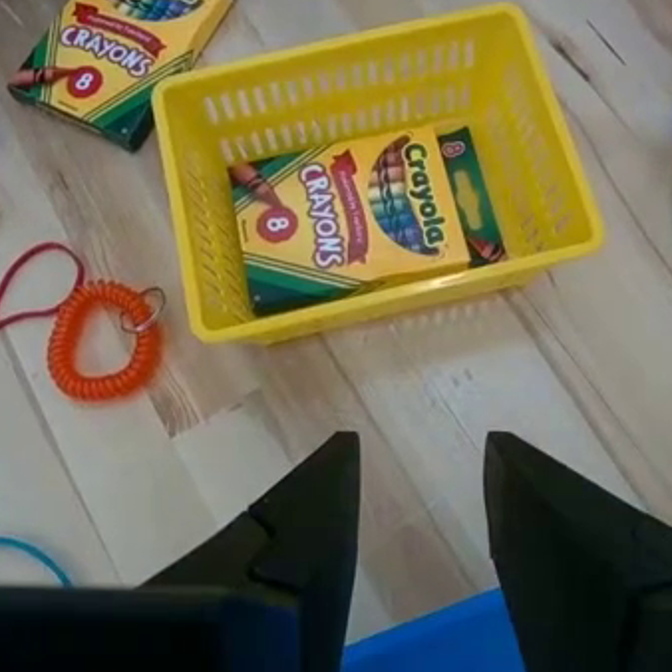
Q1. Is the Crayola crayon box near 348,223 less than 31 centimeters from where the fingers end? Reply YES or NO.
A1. YES

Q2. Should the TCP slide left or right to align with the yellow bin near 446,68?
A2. right

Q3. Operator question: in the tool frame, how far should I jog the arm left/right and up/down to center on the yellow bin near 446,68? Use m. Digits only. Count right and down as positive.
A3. [0.026, -0.071]

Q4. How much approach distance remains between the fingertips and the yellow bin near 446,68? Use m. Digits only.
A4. 0.208

